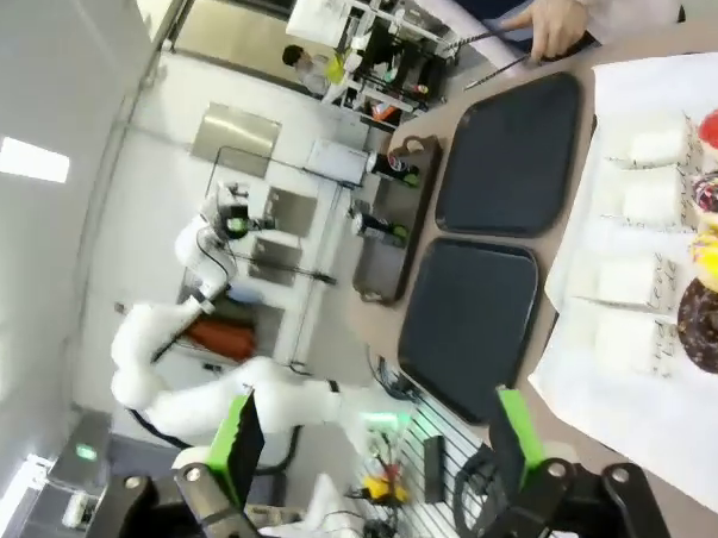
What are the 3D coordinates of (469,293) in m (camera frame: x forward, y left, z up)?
(0.662, -0.174, -0.038)

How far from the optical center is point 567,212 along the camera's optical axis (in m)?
0.50

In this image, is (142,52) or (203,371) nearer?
(142,52)

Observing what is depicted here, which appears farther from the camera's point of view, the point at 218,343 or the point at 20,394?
the point at 218,343

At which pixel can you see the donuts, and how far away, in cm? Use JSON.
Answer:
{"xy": [706, 326], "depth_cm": 26.5}

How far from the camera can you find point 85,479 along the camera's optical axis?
2.77 meters

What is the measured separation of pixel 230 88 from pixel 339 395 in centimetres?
312.1

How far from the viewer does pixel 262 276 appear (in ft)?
12.38

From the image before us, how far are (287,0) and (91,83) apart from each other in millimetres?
2087

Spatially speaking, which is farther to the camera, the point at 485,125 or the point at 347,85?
the point at 347,85

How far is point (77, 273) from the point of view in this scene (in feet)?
9.65

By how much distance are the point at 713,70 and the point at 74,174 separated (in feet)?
10.26

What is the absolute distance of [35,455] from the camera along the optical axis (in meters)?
2.53

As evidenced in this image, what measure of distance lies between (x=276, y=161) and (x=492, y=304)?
327.9 cm

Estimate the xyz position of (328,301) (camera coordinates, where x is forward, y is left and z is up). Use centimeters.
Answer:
(377.4, 27.2, -28.6)

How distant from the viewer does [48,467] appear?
2573mm

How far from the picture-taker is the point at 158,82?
10.154 ft

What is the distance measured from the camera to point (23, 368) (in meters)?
2.23
